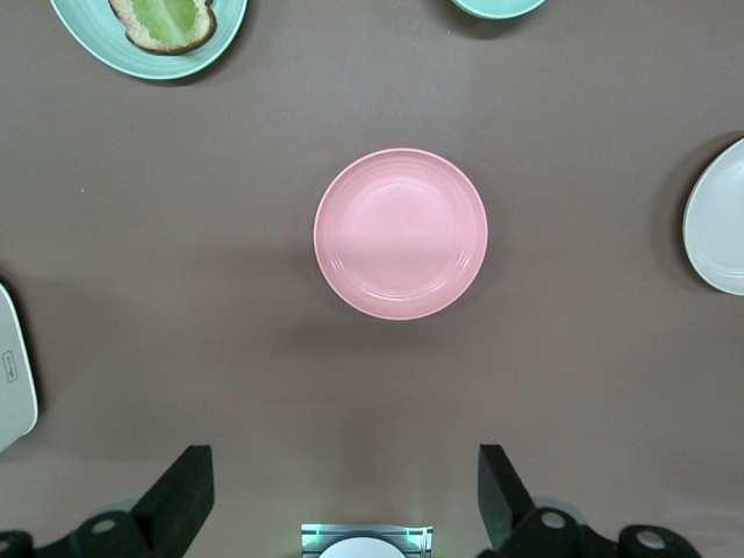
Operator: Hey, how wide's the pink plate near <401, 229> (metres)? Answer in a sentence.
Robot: The pink plate near <401, 229> is roughly 0.198 m across.
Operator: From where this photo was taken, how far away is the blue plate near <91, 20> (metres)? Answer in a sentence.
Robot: The z-distance from the camera to the blue plate near <91, 20> is 0.454 m.
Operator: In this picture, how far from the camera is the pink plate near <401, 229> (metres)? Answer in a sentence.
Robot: The depth of the pink plate near <401, 229> is 0.535 m.
